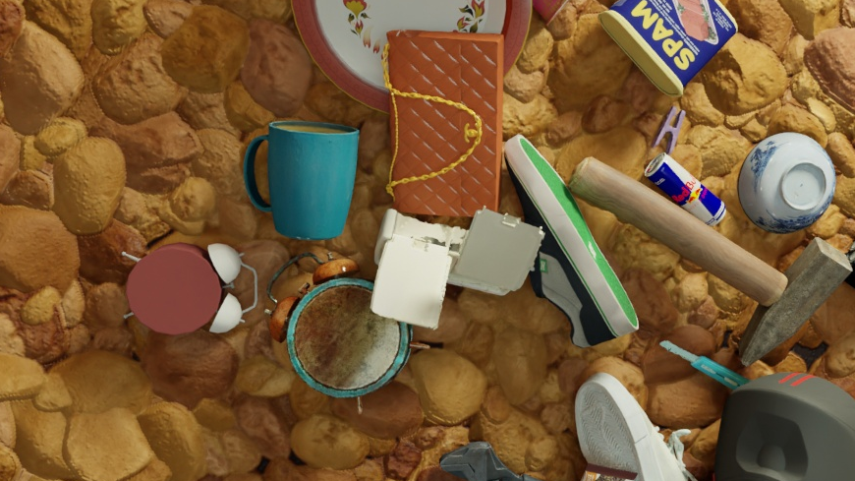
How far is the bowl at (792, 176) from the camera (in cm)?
98.5
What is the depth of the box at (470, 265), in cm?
83.0
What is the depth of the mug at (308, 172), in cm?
86.2
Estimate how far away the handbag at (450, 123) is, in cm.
86.3
